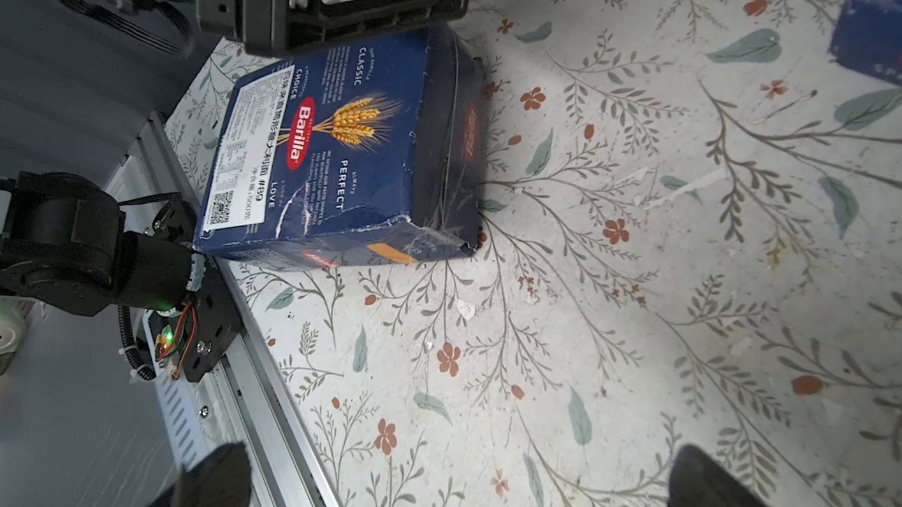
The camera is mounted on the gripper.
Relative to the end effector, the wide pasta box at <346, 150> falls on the left.
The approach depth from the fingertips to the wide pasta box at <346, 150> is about 0.191 m.
